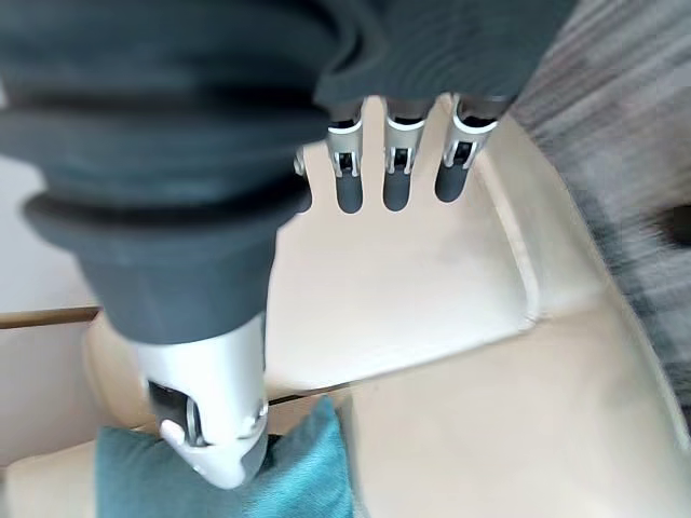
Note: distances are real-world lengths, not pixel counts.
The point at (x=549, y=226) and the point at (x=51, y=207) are 28.6 centimeters apart.
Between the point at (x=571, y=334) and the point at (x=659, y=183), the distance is 43.5 centimeters.
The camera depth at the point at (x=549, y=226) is 25.3 centimeters.
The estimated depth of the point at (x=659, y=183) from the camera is 50.7 centimeters.
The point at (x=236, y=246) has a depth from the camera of 9.6 centimeters.
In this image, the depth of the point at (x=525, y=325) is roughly 25.9 centimeters.
